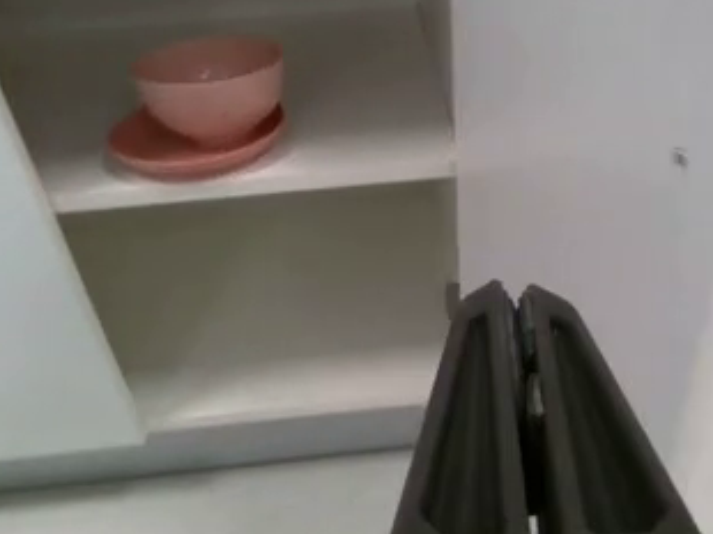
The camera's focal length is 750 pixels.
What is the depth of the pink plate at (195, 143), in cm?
73.2
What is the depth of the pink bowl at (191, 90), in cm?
68.0
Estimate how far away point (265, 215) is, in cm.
109.5
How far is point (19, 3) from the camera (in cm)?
99.1
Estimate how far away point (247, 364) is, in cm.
92.1
